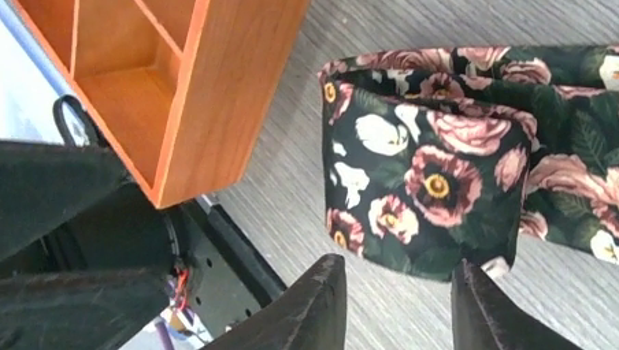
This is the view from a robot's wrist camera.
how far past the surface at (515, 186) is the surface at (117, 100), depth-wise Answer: Approximately 16.8 cm
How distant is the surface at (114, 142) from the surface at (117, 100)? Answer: Approximately 2.9 cm
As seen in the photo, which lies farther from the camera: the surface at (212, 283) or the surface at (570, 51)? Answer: The surface at (212, 283)
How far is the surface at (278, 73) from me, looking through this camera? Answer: Approximately 27.2 cm
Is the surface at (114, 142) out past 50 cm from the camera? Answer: No
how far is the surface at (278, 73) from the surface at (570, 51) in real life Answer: Approximately 14.0 cm
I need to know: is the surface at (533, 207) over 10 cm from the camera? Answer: Yes
